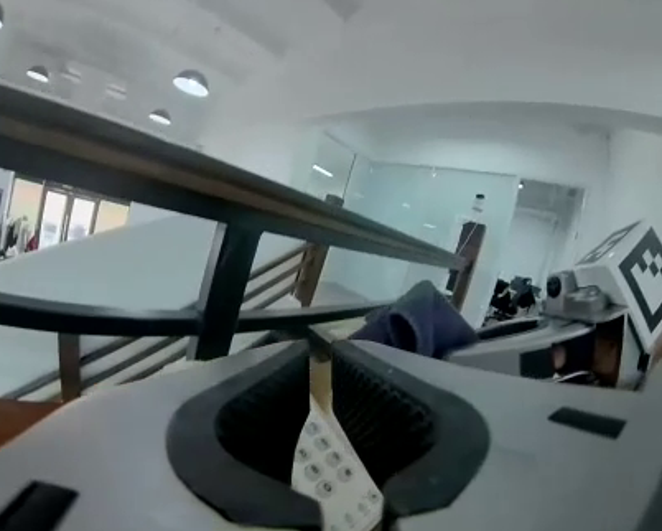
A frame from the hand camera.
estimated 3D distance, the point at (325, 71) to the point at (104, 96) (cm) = 661
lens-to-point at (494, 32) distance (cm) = 157
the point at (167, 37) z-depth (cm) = 327
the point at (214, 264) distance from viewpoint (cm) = 35
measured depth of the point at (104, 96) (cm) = 437
